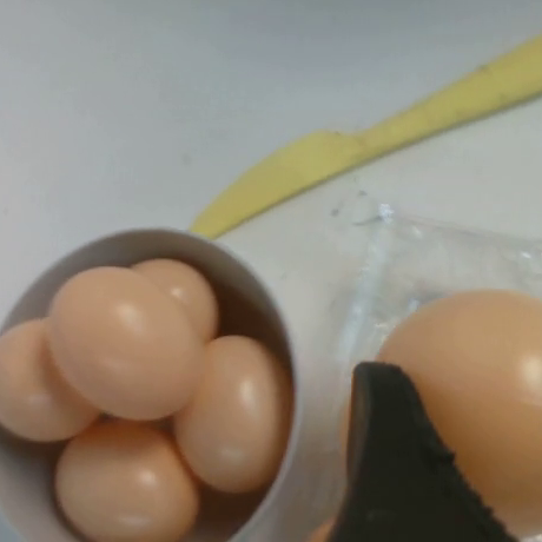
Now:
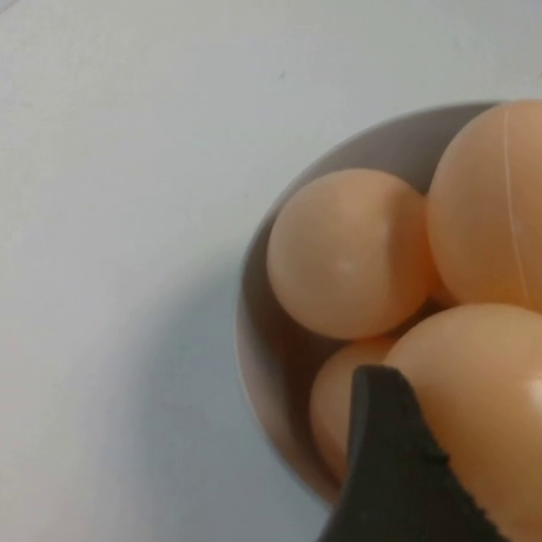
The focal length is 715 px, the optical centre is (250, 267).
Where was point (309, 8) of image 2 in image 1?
[17, 135]
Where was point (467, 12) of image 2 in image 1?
[132, 112]
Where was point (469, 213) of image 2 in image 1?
[63, 366]
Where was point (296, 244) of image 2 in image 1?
out of view
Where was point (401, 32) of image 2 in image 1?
[89, 141]
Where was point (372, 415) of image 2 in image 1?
on the gripper
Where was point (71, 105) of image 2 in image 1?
out of view
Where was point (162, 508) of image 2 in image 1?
out of view
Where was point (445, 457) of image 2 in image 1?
on the gripper
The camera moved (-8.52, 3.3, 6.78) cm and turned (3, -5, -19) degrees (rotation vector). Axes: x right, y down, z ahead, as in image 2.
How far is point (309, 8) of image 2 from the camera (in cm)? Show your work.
In image 1: (17, 135)
Lens distortion: small
Corrected for the turn = (17, 135) rotated by (-3, 5, 19) degrees = (133, 119)
Disparity in x = 133 - 309 = -176 px
Pixels from centre = 133 - 250 = -117 px
Depth = (focal length * move right - pixels from centre * move ahead) / disparity = (715 * (-8.52) - (-117) * 6.78) / (-176) = (-6091.8 - (-793.26)) / (-176) = -5298.54 / (-176) = 30.1 cm
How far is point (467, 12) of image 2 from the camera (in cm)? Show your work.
In image 1: (132, 112)
Lens distortion: small
Corrected for the turn = (132, 112) rotated by (-3, 5, 19) degrees = (245, 132)
Disparity in x = 245 - 467 = -222 px
Pixels from centre = 245 - 250 = -5 px
Depth = (focal length * move right - pixels from centre * move ahead) / disparity = (715 * (-8.52) - (-5) * 6.78) / (-222) = (-6091.8 - (-33.9)) / (-222) = -6057.9 / (-222) = 27.3 cm
